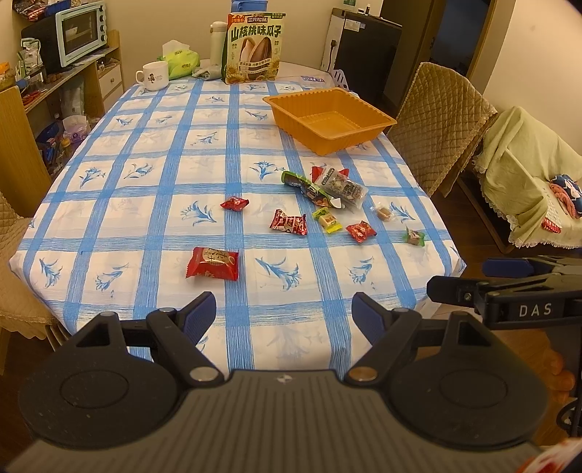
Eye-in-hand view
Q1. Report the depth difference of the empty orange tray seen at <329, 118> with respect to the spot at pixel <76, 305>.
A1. by 419 mm

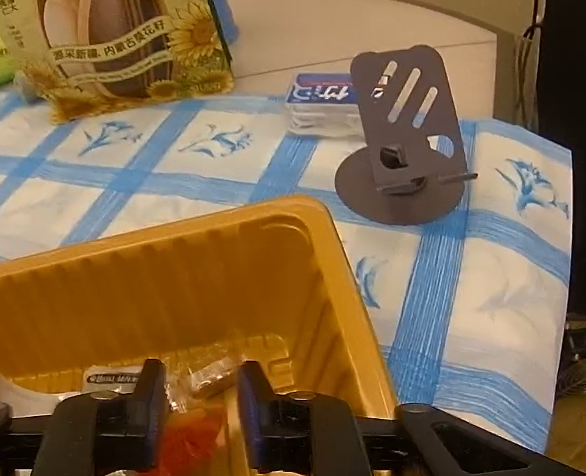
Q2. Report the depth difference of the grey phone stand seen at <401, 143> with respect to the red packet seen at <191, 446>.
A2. by 85 mm

